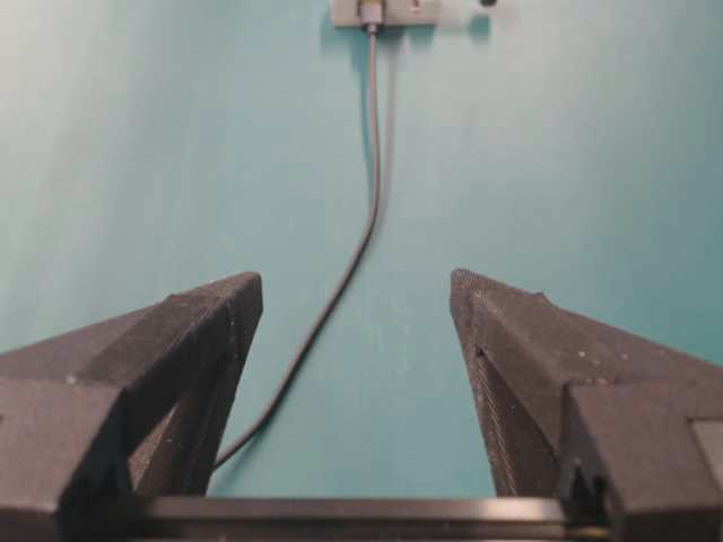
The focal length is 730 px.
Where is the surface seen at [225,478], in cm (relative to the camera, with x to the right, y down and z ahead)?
(-5.2, 7.7, 28.8)

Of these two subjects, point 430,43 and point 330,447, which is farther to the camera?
point 430,43

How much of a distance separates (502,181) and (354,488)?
191 millimetres

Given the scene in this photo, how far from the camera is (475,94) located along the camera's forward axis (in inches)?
17.41

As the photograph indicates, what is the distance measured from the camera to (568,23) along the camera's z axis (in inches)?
19.52

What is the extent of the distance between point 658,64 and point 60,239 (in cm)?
37.7

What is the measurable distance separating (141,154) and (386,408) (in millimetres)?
194

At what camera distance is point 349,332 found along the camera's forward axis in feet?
1.091

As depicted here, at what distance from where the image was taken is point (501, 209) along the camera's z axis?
1.259ft

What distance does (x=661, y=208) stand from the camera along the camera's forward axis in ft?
1.286

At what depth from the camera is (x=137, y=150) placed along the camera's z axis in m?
0.393

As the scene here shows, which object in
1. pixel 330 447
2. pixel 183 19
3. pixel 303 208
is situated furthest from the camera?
pixel 183 19

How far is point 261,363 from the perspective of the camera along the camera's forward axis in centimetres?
31.9

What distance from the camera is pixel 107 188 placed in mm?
374

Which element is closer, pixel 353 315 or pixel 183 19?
pixel 353 315

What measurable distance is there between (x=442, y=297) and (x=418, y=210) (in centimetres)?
5.6

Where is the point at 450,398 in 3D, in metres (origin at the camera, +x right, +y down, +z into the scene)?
(0.040, 0.050, 0.315)

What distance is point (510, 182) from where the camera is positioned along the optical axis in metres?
0.396

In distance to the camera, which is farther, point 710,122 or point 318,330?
point 710,122

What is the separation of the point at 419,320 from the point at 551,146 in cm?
14.8

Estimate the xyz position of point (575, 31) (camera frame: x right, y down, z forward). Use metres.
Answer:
(0.146, -0.168, 0.491)

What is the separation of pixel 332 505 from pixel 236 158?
34.1cm

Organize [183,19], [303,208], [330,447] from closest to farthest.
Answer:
[330,447] < [303,208] < [183,19]
